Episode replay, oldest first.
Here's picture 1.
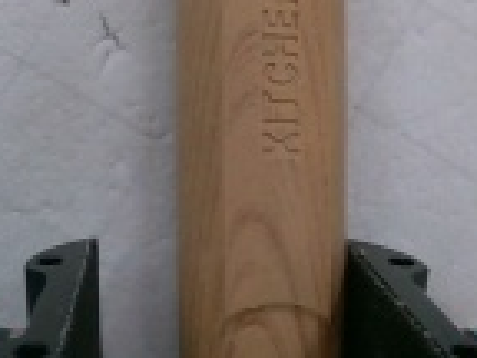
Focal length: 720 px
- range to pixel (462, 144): 0.116 meters.
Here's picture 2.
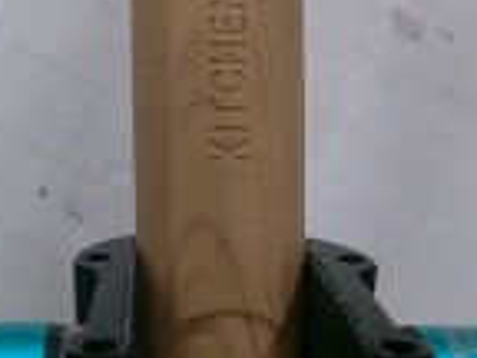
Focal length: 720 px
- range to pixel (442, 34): 0.185 meters.
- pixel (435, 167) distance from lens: 0.171 meters.
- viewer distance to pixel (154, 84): 0.095 meters.
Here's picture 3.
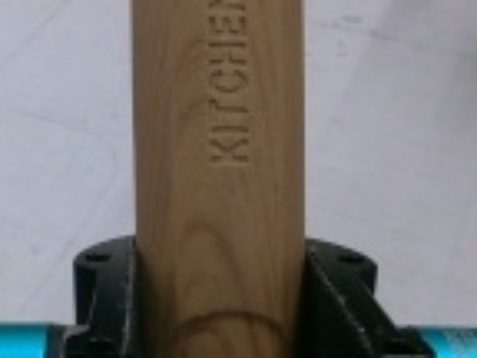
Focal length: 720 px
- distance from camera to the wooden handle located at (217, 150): 0.094 meters.
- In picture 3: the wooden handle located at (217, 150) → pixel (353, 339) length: 0.030 meters.
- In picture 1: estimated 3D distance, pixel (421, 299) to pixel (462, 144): 0.044 meters.
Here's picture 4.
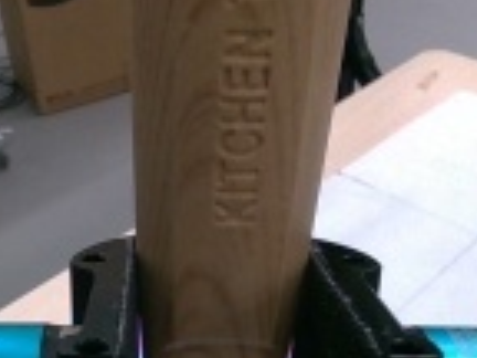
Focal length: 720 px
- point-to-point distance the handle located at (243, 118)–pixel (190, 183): 0.011 meters.
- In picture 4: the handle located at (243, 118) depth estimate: 0.089 meters.
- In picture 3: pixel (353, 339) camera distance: 0.082 meters.
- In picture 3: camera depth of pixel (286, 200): 0.097 meters.
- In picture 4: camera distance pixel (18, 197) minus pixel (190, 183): 1.635 meters.
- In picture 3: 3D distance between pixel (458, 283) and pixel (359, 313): 0.231 meters.
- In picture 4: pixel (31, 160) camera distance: 1.854 meters.
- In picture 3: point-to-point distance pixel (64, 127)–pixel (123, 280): 0.281 meters.
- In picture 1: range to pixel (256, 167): 0.097 meters.
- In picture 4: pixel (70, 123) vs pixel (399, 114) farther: Pixel (70, 123).
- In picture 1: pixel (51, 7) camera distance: 0.110 meters.
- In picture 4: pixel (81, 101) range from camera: 2.082 meters.
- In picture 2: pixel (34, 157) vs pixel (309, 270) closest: Pixel (309, 270).
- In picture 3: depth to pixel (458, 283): 0.303 meters.
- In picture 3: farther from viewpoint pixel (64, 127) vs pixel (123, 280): Pixel (64, 127).
